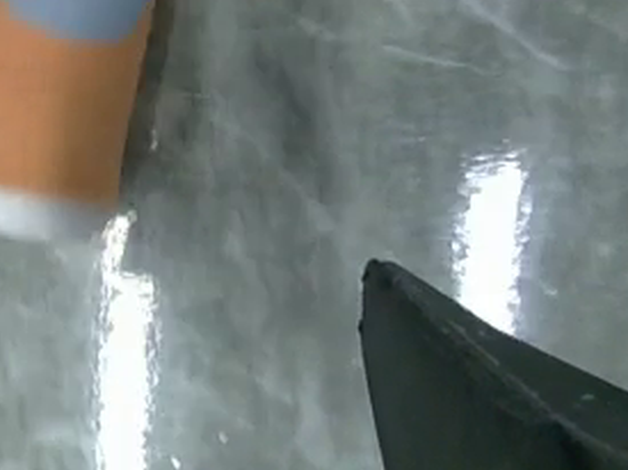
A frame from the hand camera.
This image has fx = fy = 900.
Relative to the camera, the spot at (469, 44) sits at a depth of 246 millimeters.
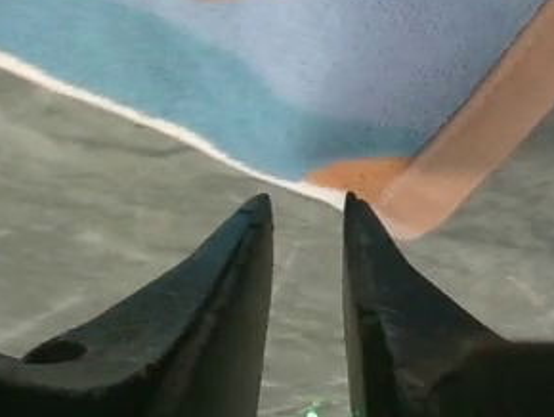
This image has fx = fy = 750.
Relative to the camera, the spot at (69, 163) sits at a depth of 196 millimeters.
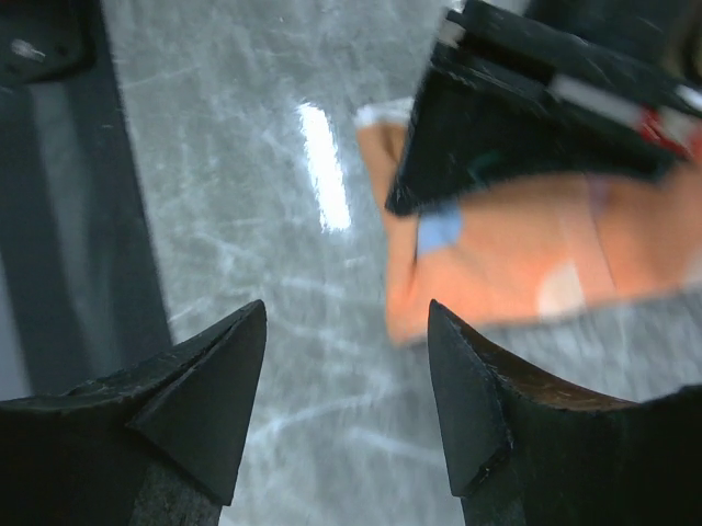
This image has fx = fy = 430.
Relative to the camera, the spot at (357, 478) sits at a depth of 253 millimeters.
